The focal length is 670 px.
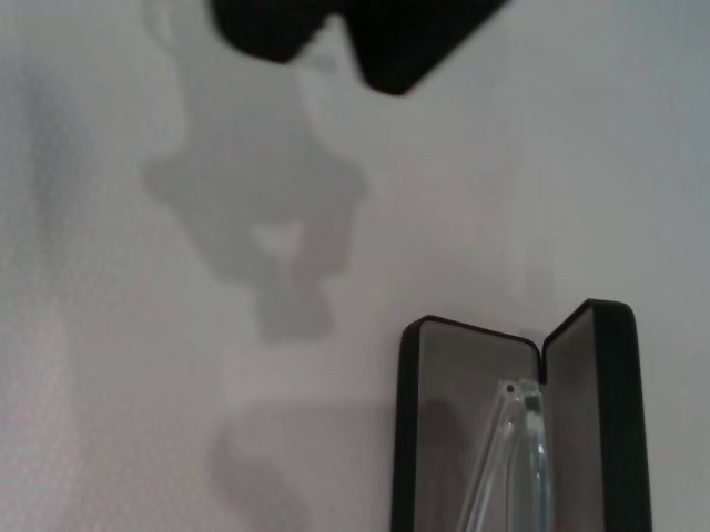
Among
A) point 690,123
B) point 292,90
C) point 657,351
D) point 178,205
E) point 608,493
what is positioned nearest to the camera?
point 608,493

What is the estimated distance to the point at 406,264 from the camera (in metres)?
0.307

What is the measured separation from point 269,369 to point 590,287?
7.18 inches

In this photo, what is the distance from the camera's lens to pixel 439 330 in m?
0.290

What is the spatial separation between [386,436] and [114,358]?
111 mm

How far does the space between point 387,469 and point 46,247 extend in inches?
6.09

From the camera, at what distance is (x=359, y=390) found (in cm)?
27.8

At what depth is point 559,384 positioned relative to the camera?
0.281m

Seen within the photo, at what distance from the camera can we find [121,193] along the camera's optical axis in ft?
0.853

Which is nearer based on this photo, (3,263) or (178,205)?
(3,263)

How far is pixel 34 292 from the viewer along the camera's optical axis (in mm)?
236

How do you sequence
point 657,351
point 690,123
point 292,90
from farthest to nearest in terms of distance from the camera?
point 690,123 > point 657,351 > point 292,90

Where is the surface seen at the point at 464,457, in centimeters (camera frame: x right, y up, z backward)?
(4.2, -7.8, -27.8)

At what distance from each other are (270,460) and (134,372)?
0.195ft

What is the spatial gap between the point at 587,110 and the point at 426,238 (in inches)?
5.93

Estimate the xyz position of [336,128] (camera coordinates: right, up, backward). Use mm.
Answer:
(-12, 65, -314)

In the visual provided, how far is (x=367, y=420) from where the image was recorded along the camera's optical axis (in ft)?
0.903

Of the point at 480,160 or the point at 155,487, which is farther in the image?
the point at 480,160

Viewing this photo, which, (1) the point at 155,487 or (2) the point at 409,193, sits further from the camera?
(2) the point at 409,193

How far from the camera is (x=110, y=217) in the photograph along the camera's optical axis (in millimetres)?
255

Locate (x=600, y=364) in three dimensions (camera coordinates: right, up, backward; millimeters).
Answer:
(85, -34, -240)

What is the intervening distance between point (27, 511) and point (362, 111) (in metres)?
0.215

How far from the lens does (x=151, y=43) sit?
11.25 inches
